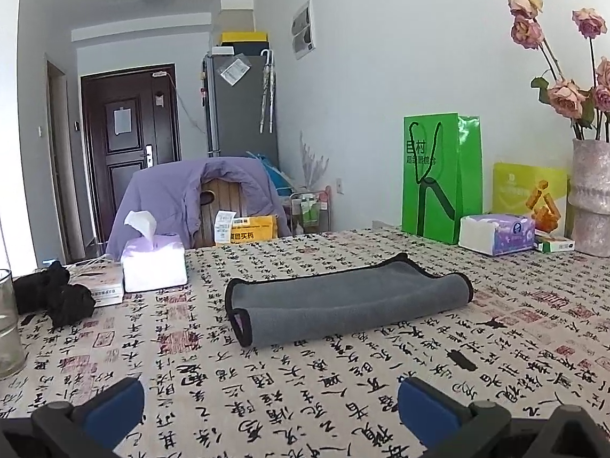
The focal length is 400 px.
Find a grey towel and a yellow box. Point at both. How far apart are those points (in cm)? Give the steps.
Grey towel: at (278, 311), depth ≈ 42.2 cm
Yellow box: at (248, 229), depth ≈ 105.3 cm
Difference in the image plane ≈ 18.4 cm
Depth difference = 105.3 − 42.2 = 63.1 cm
Straight-line distance = √(difference in the image plane² + depth difference²) = √(18.4² + 63.1²) = 65.7 cm
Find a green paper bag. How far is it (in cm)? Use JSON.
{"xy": [441, 145], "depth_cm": 74.3}
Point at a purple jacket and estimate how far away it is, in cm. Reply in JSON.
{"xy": [165, 191], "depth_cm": 119.4}
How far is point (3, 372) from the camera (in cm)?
35.8
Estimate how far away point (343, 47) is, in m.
1.802
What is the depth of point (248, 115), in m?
3.149
